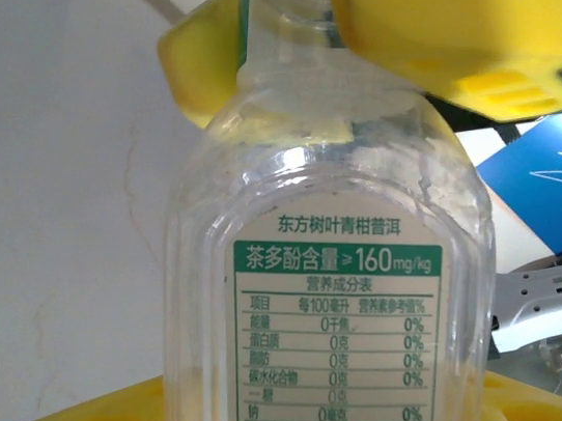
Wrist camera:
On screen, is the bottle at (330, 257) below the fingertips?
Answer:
No
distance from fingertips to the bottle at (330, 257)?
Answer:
About 0.045 m
